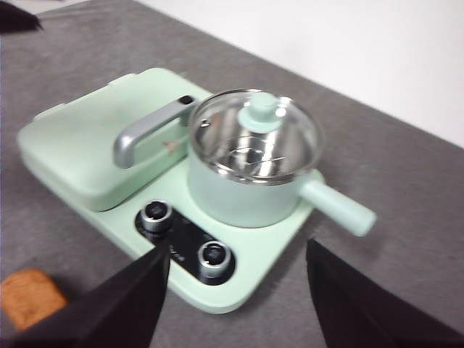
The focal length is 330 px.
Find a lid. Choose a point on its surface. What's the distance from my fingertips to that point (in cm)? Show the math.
Where the fingertips would meet: pixel (240, 251), depth ~ 12.3 cm
Lid: pixel (255, 148), depth ~ 43.7 cm
Forward = object depth - fingertip depth = 43.7 - 12.3 = 31.4 cm
Right of the fingertips ~ 2.3 cm
Down from the fingertips ~ -6.3 cm
Straight-line distance = sqrt(forward**2 + right**2 + down**2) = sqrt(31.4**2 + 2.3**2 + (-6.3)**2) = 32.1 cm
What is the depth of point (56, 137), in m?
0.413
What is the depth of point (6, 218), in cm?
42.3
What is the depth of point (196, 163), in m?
0.361
